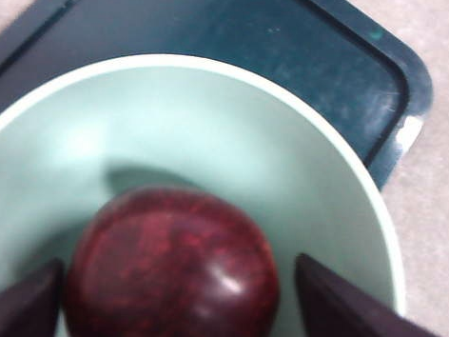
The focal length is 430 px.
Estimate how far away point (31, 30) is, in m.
0.183
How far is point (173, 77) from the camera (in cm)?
13.4
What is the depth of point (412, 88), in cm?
19.5
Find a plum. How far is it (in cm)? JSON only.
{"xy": [172, 289], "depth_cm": 10.0}
